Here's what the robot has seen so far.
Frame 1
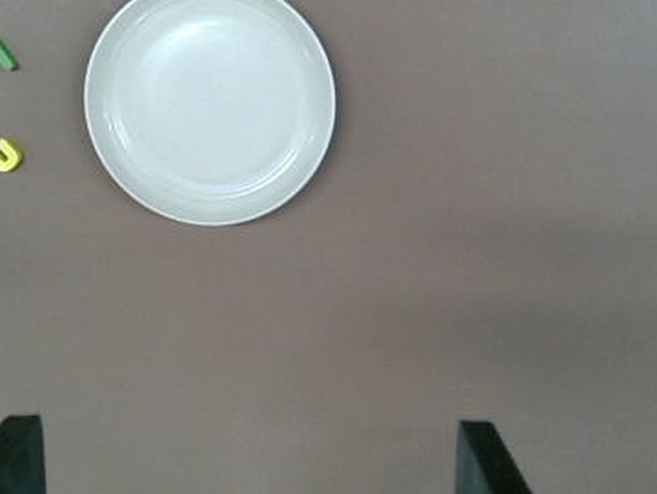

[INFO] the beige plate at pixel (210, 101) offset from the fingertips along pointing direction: 427mm
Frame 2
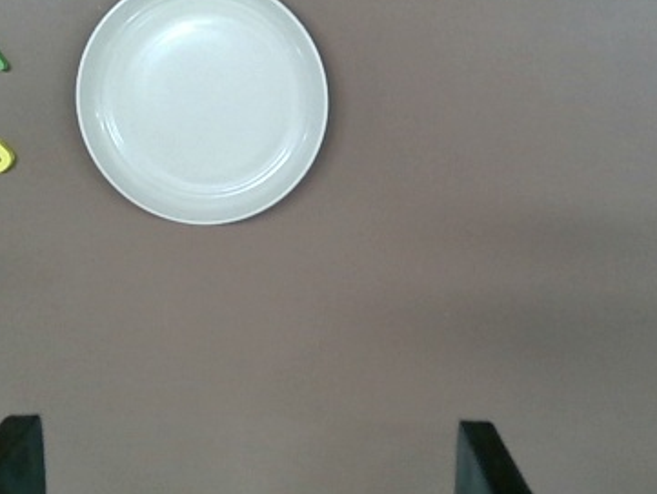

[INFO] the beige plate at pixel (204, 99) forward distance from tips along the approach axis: 426mm
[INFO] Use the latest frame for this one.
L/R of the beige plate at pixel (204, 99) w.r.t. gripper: left
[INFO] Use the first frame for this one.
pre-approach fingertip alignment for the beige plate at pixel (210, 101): left 61mm, up 75mm
